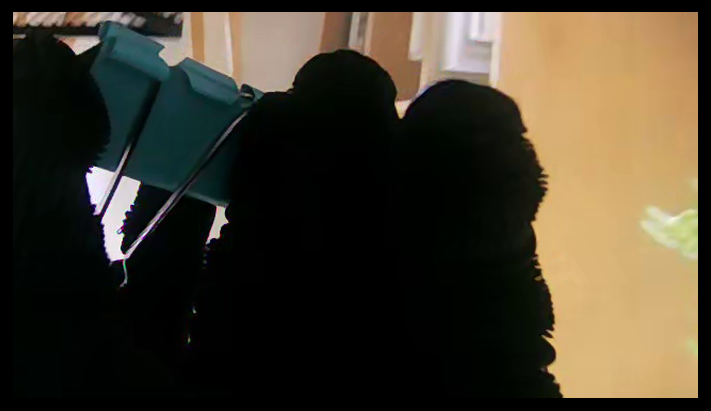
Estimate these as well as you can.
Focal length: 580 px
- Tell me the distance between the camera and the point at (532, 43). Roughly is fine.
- Looks like 38 cm.
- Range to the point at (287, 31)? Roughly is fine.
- The point at (287, 31) sits about 40 cm away.
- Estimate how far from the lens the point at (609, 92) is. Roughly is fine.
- Close to 38 cm.
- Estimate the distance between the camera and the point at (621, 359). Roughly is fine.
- It's roughly 35 cm from the lens.
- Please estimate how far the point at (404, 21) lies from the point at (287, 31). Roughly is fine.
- roughly 8 cm
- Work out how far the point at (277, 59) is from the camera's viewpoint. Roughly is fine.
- 39 cm.
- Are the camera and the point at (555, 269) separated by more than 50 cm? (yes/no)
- No.
